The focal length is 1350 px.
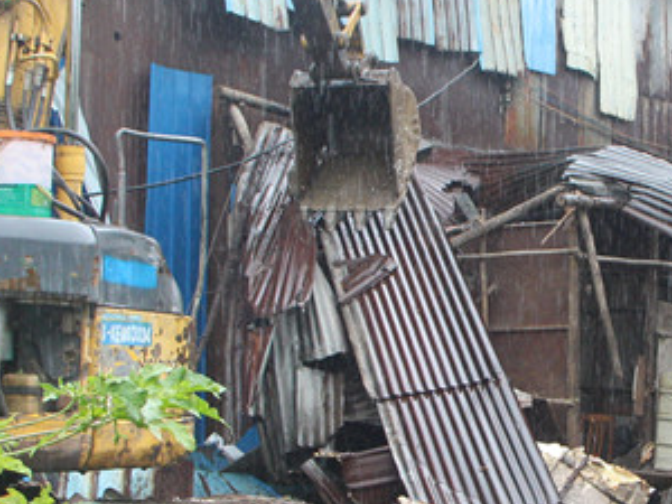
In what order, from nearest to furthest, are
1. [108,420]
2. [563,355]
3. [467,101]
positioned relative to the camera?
[108,420] → [563,355] → [467,101]

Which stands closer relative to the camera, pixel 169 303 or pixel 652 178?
pixel 169 303

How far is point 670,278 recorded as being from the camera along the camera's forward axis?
13570 mm

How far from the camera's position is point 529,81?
17.3m

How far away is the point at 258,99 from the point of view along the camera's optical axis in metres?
13.3

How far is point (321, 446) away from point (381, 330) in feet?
3.42

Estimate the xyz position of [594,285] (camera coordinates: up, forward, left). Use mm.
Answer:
(-290, 11762, -2246)

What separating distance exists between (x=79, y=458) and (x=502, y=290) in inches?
250

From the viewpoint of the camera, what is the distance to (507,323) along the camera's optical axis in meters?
12.1

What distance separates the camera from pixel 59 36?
744cm

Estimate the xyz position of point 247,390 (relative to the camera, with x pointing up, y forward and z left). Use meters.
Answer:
(-1.12, 10.89, 0.71)

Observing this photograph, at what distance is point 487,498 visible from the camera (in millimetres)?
9844

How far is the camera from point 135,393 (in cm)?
432

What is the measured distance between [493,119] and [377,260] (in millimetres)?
6140

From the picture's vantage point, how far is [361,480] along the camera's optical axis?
10326 mm

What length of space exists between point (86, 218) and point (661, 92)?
14.3 m

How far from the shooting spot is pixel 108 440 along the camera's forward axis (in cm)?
677

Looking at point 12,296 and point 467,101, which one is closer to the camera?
point 12,296

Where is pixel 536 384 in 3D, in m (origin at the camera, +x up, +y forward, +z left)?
(-1.16, 11.89, -1.76)

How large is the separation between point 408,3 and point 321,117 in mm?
5627

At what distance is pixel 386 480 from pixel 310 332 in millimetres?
1375

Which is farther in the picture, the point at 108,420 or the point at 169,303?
the point at 169,303

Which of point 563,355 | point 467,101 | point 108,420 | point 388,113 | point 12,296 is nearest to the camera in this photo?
point 108,420
